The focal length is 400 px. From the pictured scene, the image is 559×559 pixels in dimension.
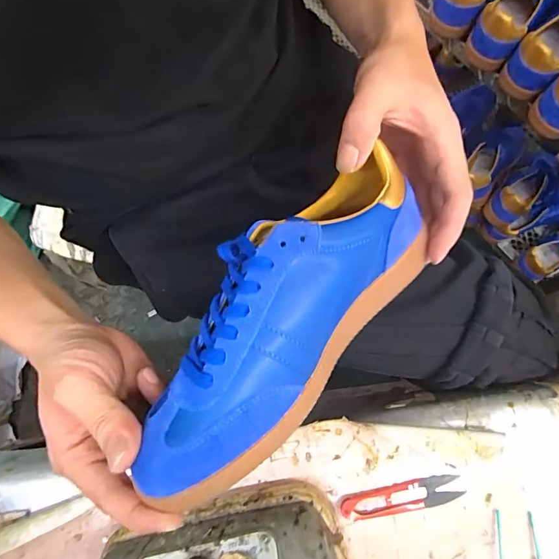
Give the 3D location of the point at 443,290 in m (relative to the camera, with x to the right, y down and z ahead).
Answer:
(0.162, 0.011, 0.382)

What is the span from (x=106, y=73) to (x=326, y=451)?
32.1 cm

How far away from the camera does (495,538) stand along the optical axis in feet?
1.02

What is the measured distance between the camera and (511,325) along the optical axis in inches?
14.22

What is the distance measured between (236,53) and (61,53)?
0.13 metres

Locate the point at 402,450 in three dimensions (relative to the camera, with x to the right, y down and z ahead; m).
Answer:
(0.107, 0.148, 0.334)

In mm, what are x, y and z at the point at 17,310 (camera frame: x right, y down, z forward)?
(-180, 22, 294)

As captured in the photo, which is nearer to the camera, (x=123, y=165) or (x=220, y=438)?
(x=220, y=438)

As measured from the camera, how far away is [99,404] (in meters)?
0.22

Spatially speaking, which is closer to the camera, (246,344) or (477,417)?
(246,344)

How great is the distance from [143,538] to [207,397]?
7.54 inches

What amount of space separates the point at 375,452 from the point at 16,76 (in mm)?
360

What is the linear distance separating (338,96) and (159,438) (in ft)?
1.25

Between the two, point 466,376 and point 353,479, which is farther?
point 466,376

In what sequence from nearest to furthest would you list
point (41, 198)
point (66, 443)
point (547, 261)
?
point (66, 443)
point (41, 198)
point (547, 261)

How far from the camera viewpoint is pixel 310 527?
289 millimetres

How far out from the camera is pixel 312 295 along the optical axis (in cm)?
22.4

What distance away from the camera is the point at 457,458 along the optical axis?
1.055 ft

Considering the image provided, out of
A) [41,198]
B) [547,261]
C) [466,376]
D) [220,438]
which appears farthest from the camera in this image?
[547,261]

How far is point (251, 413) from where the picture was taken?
0.669ft

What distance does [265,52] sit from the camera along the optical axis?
1.139 feet

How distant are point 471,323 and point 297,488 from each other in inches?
8.43

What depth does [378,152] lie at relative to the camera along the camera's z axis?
252 millimetres
